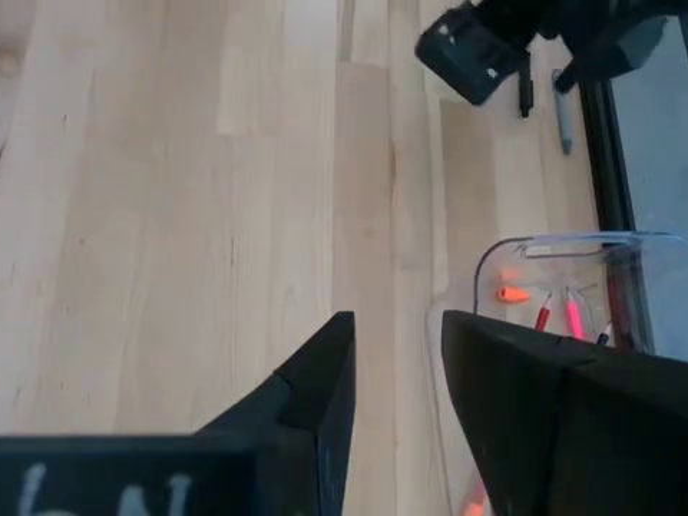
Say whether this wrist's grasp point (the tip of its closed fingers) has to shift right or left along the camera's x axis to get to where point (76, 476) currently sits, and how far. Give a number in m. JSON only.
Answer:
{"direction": "left", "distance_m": 0.034}

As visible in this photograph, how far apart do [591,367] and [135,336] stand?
1.037 feet

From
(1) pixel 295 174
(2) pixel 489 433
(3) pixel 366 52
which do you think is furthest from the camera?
(3) pixel 366 52

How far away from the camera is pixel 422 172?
0.39 meters

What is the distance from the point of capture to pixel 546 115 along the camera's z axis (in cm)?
43.4

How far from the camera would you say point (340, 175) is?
379mm

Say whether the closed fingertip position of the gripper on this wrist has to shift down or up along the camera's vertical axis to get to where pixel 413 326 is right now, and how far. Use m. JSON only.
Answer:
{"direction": "down", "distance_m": 0.034}

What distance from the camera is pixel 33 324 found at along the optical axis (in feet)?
1.02

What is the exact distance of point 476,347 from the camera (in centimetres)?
8.6

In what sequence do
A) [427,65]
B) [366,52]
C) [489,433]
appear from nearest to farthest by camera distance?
[489,433] < [427,65] < [366,52]

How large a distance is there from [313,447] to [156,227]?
318mm

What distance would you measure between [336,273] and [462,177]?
0.461 ft

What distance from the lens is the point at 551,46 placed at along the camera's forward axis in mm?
457

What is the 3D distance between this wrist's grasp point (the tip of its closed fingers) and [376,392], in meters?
0.25

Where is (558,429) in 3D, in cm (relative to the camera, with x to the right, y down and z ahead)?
(2.8, 2.2, 6.0)

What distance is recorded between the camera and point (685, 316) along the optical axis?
39.2 centimetres

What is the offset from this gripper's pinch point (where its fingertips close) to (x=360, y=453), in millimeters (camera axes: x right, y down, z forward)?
(-2, 119, 220)

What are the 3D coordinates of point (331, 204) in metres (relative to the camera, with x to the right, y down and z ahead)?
(-0.009, -0.042, 0.371)

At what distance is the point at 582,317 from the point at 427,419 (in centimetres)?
16.0

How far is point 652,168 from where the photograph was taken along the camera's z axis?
145.2 centimetres

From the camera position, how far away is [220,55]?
1.267 ft

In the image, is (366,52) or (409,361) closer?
(409,361)

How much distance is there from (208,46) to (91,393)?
278 millimetres

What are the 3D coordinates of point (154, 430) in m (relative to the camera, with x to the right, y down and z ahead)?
(-0.123, 0.112, 0.309)

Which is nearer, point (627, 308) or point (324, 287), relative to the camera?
point (324, 287)

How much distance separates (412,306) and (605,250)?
0.19 m

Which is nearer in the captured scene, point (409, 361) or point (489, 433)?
point (489, 433)
